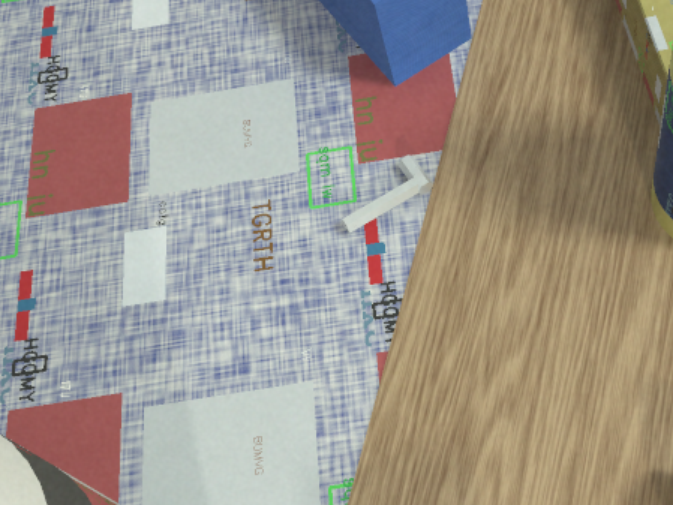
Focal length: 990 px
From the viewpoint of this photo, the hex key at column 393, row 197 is 463 millimetres away.
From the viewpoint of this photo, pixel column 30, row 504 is 259 millimetres away.
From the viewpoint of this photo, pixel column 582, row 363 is 414 millimetres away.
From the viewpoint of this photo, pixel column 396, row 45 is 479 millimetres away.
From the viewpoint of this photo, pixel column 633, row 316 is 419 millimetres away.
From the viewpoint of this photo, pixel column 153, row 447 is 439 millimetres away.
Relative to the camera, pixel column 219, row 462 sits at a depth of 429 millimetres.
